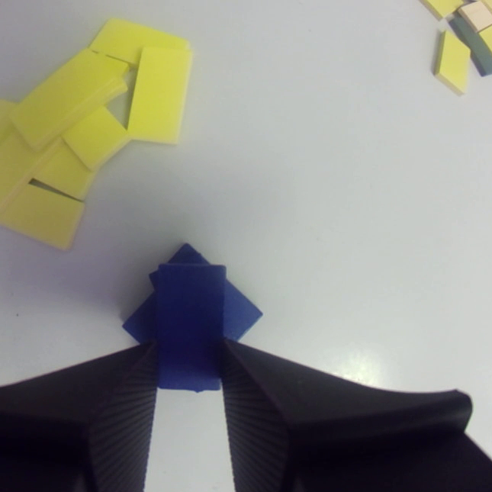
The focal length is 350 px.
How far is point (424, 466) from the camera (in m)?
0.042
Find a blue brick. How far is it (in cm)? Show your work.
Location: (189, 319)
Edge pixels: (186, 389), (191, 264)
Apparent span = sqrt((191 - 186)^2 + (389 - 264)^2) = 125 px
Real span: about 4.9 cm
Depth = focal length * real span / apparent span = 350 * 4.9 / 125 = 13.7 cm
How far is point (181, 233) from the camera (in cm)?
14.1
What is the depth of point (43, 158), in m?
0.130
